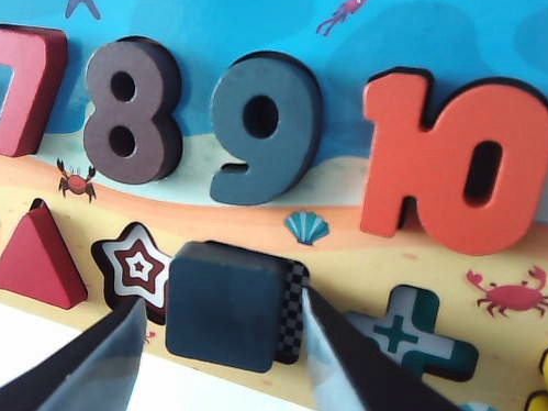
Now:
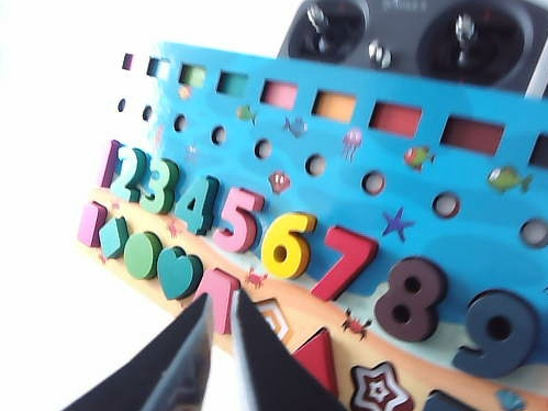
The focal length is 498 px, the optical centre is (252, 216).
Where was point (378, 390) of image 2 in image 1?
[138, 266]
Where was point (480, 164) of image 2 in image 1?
out of view
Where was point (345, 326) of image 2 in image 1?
[63, 188]
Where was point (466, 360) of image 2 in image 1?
[228, 185]
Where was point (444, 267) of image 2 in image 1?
[167, 42]
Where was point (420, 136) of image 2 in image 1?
out of view
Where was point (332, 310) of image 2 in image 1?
[38, 168]
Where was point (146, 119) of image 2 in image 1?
out of view
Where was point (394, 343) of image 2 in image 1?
[132, 190]
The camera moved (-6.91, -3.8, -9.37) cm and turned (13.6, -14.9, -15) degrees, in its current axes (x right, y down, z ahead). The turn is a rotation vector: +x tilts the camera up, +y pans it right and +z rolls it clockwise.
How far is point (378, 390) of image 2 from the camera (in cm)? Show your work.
Match in image 1: (138, 266)
Lens distortion: small
With the camera's turn undone = (138, 266) rotated by (-13.6, 14.9, 15) degrees = (241, 371)
Parallax in x = 241 − 378 = -137 px
Pixels from centre = 241 − 252 = -11 px
Depth = (focal length × move right − pixels from centre × move ahead) / parallax = (498 × (-6.91) − (-11) × (-9.37)) / (-137) = (-3441.18 − 103.07) / (-137) = -3544.25 / (-137) = 25.9 cm
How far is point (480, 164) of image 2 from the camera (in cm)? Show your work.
Match in image 1: out of view, so can't triangulate
Estimated depth ≈ 23.1 cm
